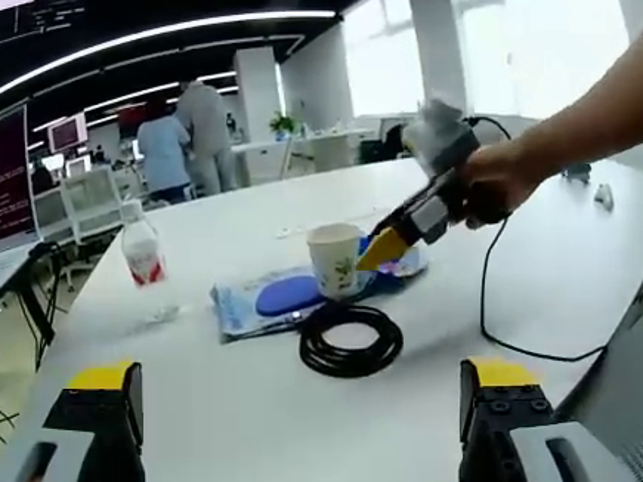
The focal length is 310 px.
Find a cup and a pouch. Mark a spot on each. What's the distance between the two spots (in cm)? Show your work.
Cup: pixel (337, 260), depth ≈ 38.0 cm
Pouch: pixel (269, 303), depth ≈ 41.6 cm
Gap in the image plane ≈ 10.6 cm
Depth gap = 41.6 − 38.0 = 3.6 cm
Distance = √(gap in the image plane² + depth gap²) = √(10.6² + 3.6²) = 11.2 cm
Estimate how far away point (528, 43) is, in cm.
164.7
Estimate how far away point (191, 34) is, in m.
4.20
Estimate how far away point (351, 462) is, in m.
0.20
